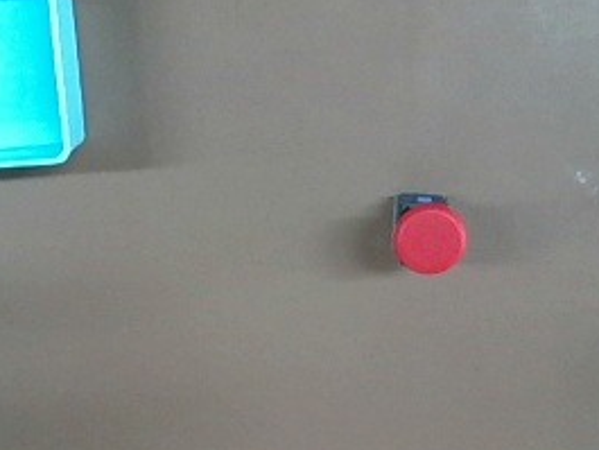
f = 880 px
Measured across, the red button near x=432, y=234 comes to 3.9 cm.
